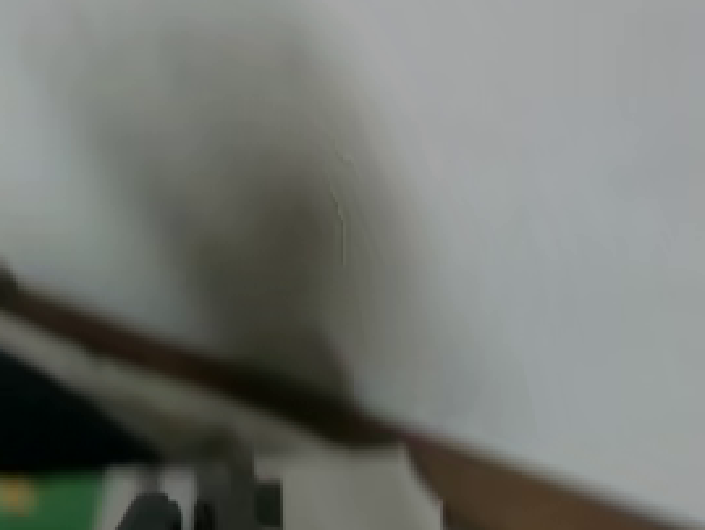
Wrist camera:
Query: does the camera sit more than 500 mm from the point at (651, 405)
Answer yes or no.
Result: No
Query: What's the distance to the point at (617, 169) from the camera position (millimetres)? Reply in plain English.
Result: From the viewpoint of this photo, the point at (617, 169) is 220 mm away.
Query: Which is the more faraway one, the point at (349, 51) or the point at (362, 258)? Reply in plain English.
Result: Of the point at (349, 51) and the point at (362, 258), the more distant from the viewpoint is the point at (362, 258).
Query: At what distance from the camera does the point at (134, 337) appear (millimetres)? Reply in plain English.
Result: Looking through the camera, the point at (134, 337) is about 315 mm away.
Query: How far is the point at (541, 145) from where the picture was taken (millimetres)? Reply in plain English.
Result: The point at (541, 145) is at a depth of 220 mm.
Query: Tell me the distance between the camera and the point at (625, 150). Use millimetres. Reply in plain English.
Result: From where the picture was taken, the point at (625, 150) is about 216 mm away.
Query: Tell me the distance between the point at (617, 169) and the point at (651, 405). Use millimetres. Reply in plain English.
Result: The point at (617, 169) and the point at (651, 405) are 98 mm apart.
